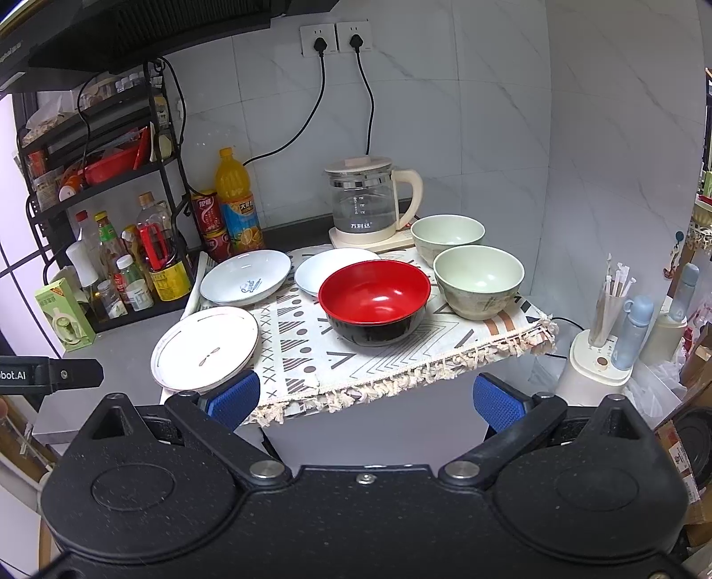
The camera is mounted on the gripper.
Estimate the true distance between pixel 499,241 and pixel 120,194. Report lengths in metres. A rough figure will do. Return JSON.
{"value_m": 1.17}
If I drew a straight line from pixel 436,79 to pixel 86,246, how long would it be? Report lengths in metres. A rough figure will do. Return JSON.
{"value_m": 0.96}
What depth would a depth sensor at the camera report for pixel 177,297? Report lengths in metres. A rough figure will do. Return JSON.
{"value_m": 0.62}
